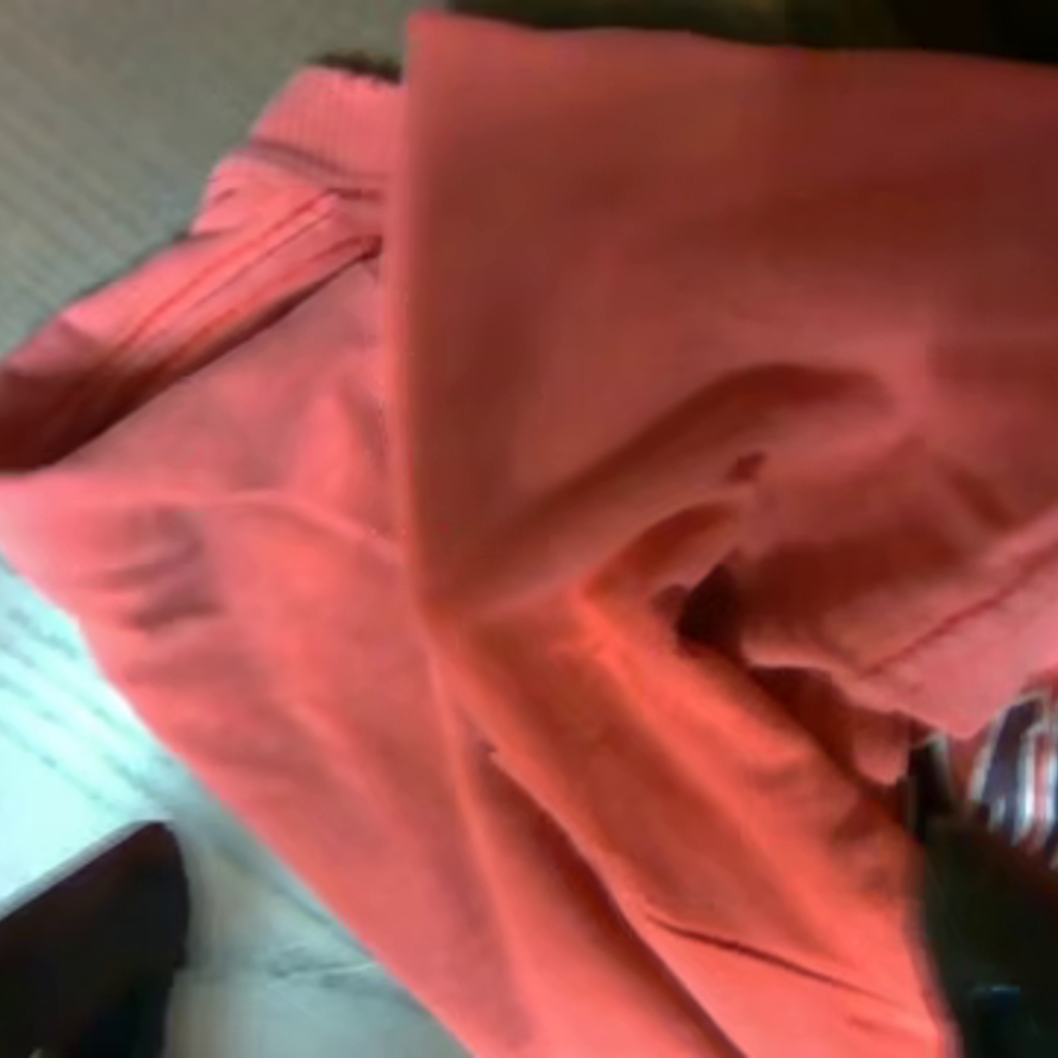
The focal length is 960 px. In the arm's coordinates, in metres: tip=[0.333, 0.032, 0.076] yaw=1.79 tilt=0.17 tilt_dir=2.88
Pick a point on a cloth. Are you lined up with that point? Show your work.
Cloth: at (677, 424)
Going straight down, the gripper lands at: (520, 625)
Offset right in the image ≈ 0.023 m
Offset up in the image ≈ 0.034 m
Image right, in the arm's axes = (cos(yaw), sin(yaw)) = (cos(1.79), sin(1.79)) = (-0.217, 0.976)
Image up, in the arm's axes = (-sin(yaw), cos(yaw)) = (-0.976, -0.217)
Move = offset right × image right + offset up × image up = 0.023 × (-0.217, 0.976) + 0.034 × (-0.976, -0.217) = (-0.038, 0.015) m
Target = tip + move = (0.333, 0.032) + (-0.038, 0.015) = (0.295, 0.047) m
Length of the move = √((-0.038)² + 0.015²) = 0.041 m
Lined up (within 0.02 m)? 0.041 ≥ 0.02, so no
